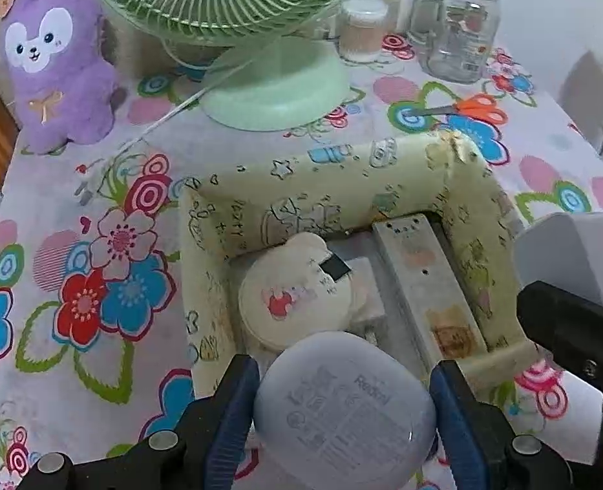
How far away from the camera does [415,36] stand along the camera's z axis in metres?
0.446

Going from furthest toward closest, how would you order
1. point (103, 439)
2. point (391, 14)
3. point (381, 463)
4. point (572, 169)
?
point (391, 14), point (572, 169), point (103, 439), point (381, 463)

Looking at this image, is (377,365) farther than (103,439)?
No

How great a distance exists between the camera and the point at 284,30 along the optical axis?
30.1cm

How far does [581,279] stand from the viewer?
9.2 centimetres

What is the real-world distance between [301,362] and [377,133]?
1.084 feet

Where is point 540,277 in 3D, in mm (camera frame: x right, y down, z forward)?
(73, 10, 105)

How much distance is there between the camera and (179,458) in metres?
0.074

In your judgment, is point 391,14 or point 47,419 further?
point 391,14

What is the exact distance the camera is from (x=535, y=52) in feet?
1.938

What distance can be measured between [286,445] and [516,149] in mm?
401

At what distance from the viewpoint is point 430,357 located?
242mm

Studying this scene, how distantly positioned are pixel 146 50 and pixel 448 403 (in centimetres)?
51.7

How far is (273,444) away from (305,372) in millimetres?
23

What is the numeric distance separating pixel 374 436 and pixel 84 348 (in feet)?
0.903

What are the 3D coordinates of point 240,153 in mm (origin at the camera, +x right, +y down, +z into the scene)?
(-62, -90, 383)

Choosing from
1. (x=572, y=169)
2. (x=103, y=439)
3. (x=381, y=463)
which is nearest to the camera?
(x=381, y=463)

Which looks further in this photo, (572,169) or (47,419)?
(572,169)

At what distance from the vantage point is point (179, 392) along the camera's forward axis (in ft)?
0.869

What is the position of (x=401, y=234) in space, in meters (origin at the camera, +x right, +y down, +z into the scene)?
(0.075, -0.008, 0.292)

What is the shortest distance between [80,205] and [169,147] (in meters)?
0.112

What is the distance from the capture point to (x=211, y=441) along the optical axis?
0.258 ft

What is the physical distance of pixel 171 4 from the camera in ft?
0.774
